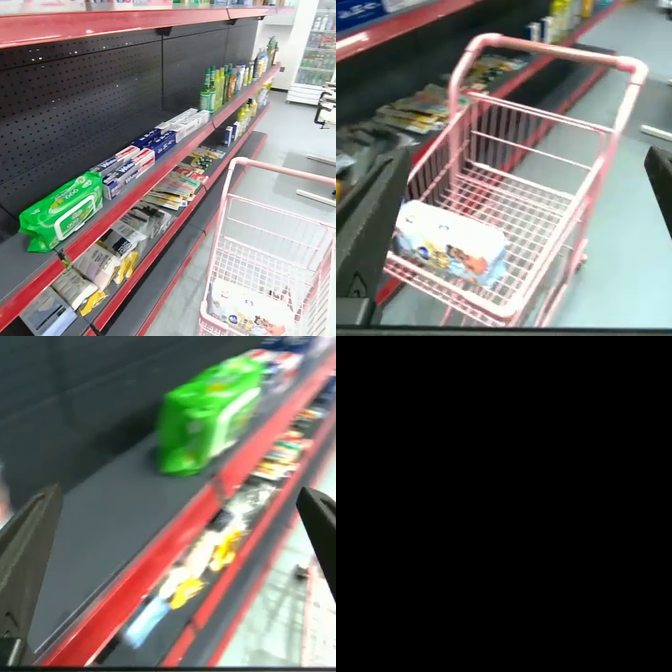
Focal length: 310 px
Query: What's the distance to the surface at <228, 556> from the camera position?
A) 83 centimeters
B) 121 centimeters
C) 57 centimeters
Result: A)
Query: What is the distance between the camera and the green pack located at <211, 411>?
A) 24 centimeters
B) 37 centimeters
C) 57 centimeters
Result: B)
Query: Estimate how far the green pack located at <211, 411> lies from the surface at <99, 559> in the physical scene.
A) 45 centimeters
B) 10 centimeters
C) 21 centimeters
Result: C)
Query: Find which of the surface at <118, 565> and the surface at <152, 497> lies farther from the camera.
A) the surface at <118, 565>
B) the surface at <152, 497>
Result: B)
